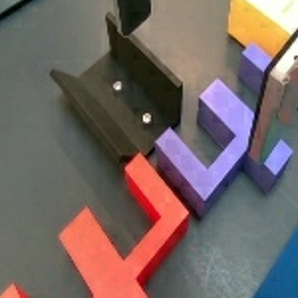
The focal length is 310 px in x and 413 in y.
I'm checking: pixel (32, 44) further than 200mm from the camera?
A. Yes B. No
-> A. Yes
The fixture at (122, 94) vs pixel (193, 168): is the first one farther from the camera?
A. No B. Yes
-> B. Yes
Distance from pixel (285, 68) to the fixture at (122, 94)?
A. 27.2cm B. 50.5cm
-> A. 27.2cm
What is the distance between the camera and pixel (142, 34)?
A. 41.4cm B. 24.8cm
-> A. 41.4cm
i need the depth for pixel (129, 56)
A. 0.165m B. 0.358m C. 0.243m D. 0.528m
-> B. 0.358m
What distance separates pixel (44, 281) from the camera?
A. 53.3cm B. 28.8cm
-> B. 28.8cm
